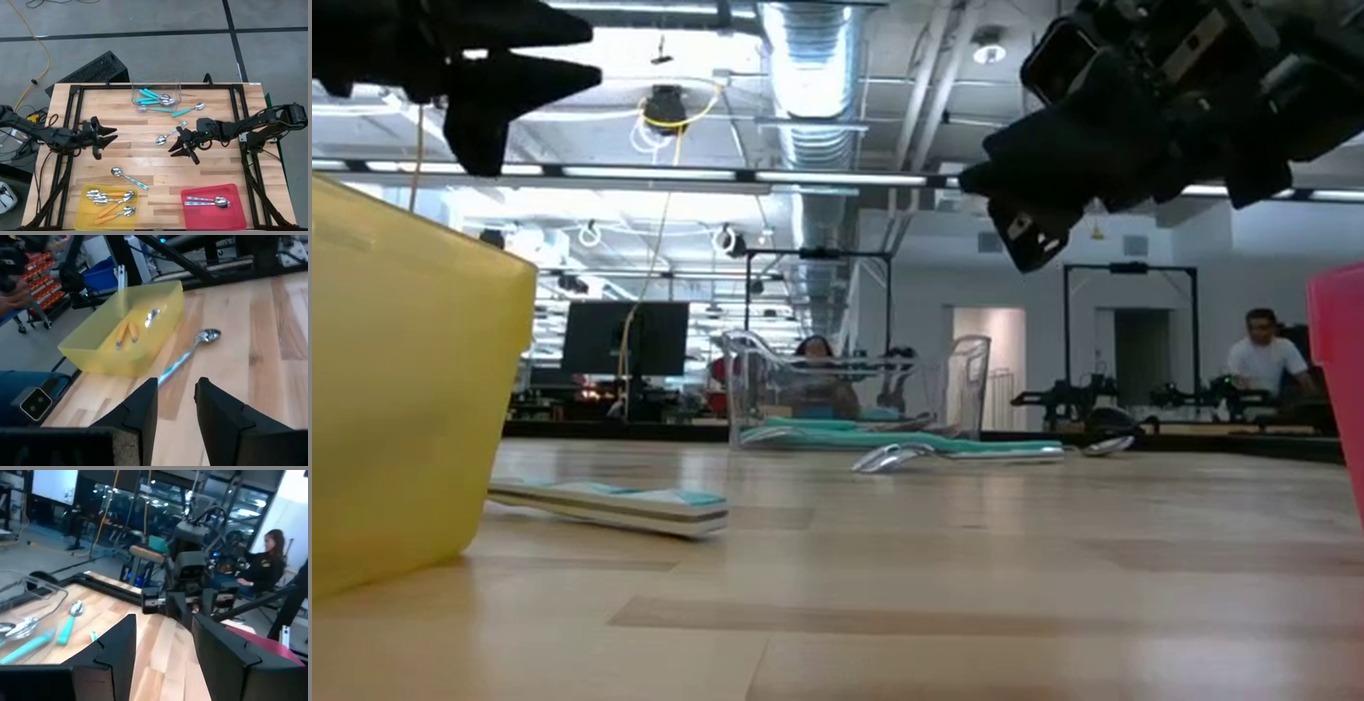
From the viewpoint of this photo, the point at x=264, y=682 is 0.05 m away.
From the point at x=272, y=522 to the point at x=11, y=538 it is 5.48 m.
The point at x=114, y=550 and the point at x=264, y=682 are 5.18 m apart.
